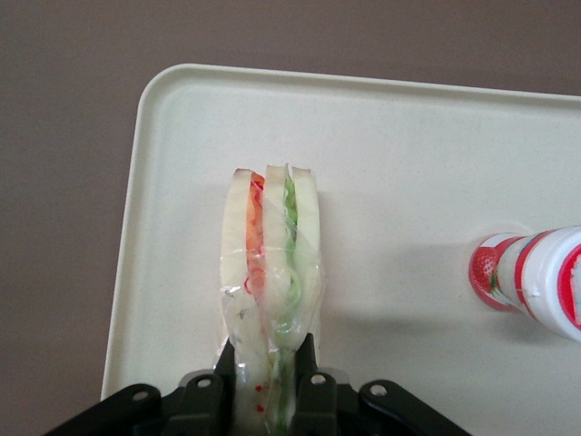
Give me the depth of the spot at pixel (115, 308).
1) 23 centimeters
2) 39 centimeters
1

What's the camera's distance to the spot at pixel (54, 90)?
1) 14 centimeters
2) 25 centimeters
2

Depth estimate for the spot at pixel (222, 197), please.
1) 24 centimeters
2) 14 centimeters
1

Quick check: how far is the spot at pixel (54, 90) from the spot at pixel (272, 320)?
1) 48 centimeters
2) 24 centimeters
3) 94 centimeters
2

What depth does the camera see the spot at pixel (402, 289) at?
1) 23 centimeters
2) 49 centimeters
1

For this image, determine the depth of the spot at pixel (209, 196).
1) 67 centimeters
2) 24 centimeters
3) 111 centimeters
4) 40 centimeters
2

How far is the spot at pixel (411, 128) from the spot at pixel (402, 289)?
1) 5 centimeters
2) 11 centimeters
2

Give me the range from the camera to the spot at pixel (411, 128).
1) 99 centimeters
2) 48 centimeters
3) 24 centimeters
3

